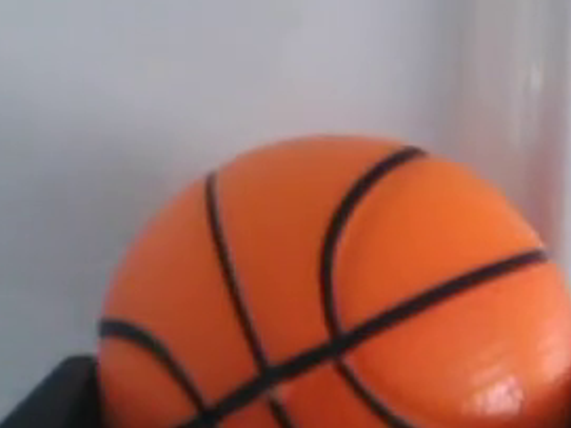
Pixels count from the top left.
Q1. Is distance camera to the point at <285, 154> smaller than 2 in?
A1. No.

Q2. Please report the distance between the lens and the point at <460, 329>. Roughly is fine.
A2. Approx. 4 in.

Q3. Report the depth value at the point at <485, 91>. Roughly is fine.
A3. Approx. 6 in.

